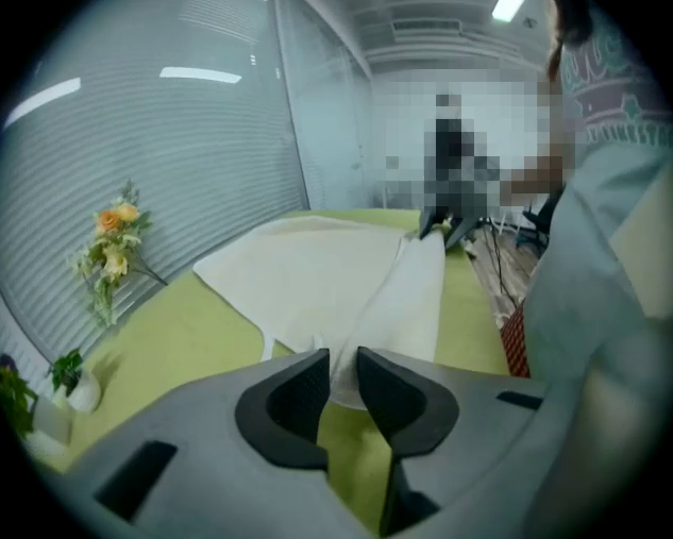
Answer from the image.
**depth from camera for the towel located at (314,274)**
8.9 in

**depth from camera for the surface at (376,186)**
84.7 in

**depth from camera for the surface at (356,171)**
55.1 in

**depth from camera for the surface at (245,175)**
18.4 in

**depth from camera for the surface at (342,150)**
42.8 in

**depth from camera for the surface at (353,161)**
51.0 in

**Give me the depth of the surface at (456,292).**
6.8 in

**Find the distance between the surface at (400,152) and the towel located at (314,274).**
105.6 in

